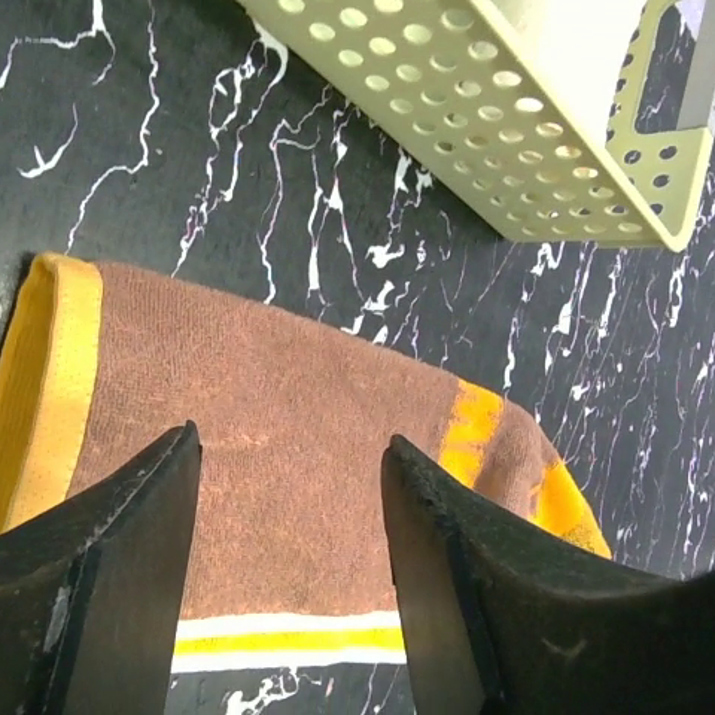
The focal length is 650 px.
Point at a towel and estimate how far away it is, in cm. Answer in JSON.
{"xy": [137, 353], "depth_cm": 20.1}
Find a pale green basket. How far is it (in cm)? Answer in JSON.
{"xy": [419, 58], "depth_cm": 21.6}
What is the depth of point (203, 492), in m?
0.220
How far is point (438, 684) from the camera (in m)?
0.085
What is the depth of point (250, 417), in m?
0.232
